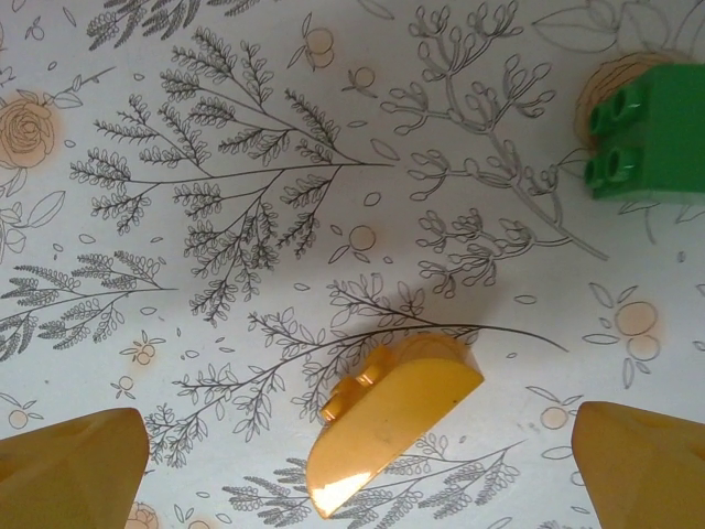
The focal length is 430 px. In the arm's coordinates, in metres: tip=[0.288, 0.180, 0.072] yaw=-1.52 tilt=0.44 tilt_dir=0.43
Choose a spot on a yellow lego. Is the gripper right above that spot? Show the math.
Yellow lego: pixel (410, 385)
Where the gripper would land: (377, 388)
Error right in the picture ≈ 0.009 m
Error up in the picture ≈ 0.002 m
Picture right, in the arm's axes = (cos(yaw), sin(yaw)) = (cos(-1.52), sin(-1.52)) = (0.051, -0.999)
Picture up, in the arm's axes = (-sin(yaw), cos(yaw)) = (0.999, 0.051)
Move = error right * picture right + error up * picture up = 0.009 * (0.051, -0.999) + 0.002 * (0.999, 0.051) = (0.002, -0.009) m
New position = tip + move = (0.288, 0.180) + (0.002, -0.009) = (0.290, 0.171) m
Distance to move = sqrt(0.002^2 + (-0.009)^2) = 0.009 m
Lined up (within 0.02 m)? 0.009 < 0.02, so yes
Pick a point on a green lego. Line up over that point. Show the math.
Green lego: pixel (647, 129)
Where the gripper would land: (377, 388)
Error right in the picture ≈ 0.070 m
Error up in the picture ≈ 0.069 m
Picture right, in the arm's axes = (cos(yaw), sin(yaw)) = (cos(-1.52), sin(-1.52)) = (0.051, -0.999)
Picture up, in the arm's axes = (-sin(yaw), cos(yaw)) = (0.999, 0.051)
Move = error right * picture right + error up * picture up = 0.070 * (0.051, -0.999) + 0.069 * (0.999, 0.051) = (0.073, -0.066) m
New position = tip + move = (0.288, 0.180) + (0.073, -0.066) = (0.361, 0.114) m
Distance to move = sqrt(0.073^2 + (-0.066)^2) = 0.098 m
Lined up before the move (within 0.02 m)? 0.098 >= 0.02, so no
